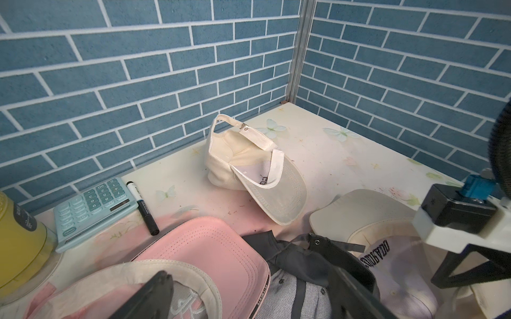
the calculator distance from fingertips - 14.7 inches
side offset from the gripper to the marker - 7.2 inches left
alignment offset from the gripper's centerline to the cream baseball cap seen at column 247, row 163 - 0.2 inches left, 4.1 inches down
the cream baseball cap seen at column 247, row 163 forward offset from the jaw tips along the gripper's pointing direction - 14.0 inches
